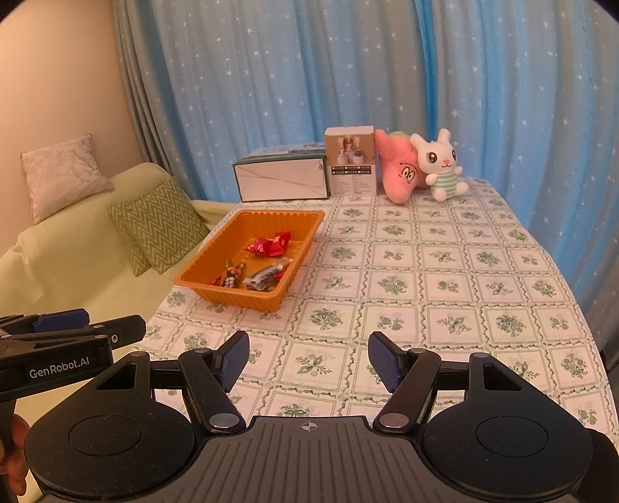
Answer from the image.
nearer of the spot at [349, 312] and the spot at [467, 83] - The spot at [349, 312]
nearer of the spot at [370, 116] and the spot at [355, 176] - The spot at [355, 176]
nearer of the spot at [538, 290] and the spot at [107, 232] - The spot at [538, 290]
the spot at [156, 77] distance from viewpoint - 1130 mm
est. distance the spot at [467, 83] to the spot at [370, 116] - 374 mm
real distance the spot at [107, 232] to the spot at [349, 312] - 1272 mm
